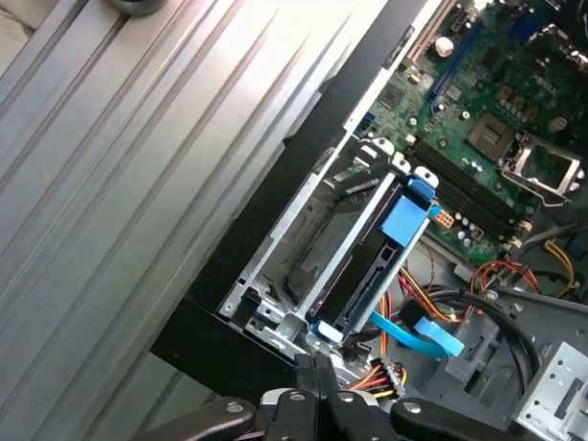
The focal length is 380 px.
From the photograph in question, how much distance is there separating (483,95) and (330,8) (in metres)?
0.185

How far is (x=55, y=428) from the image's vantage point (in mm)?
358

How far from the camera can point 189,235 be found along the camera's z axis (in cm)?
37.6

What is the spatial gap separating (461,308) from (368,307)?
0.161 meters

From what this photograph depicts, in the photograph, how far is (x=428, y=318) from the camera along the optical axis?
198 mm

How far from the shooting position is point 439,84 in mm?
380

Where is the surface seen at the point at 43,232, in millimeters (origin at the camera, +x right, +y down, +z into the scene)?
(-240, 11, 359)

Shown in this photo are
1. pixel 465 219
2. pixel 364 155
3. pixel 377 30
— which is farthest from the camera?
pixel 465 219

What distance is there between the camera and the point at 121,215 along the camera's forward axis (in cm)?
36.8

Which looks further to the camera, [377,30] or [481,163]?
[481,163]

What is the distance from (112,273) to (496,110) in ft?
1.388

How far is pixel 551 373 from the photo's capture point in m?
0.241

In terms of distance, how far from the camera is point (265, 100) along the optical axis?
1.273 feet

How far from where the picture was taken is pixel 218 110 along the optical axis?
1.252ft

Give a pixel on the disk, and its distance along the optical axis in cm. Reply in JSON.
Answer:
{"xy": [373, 267], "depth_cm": 23.7}

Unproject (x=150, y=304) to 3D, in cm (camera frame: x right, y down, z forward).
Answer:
(-14.1, 8.2, 37.1)

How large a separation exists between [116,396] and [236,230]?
27.0 cm

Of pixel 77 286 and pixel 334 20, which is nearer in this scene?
pixel 77 286
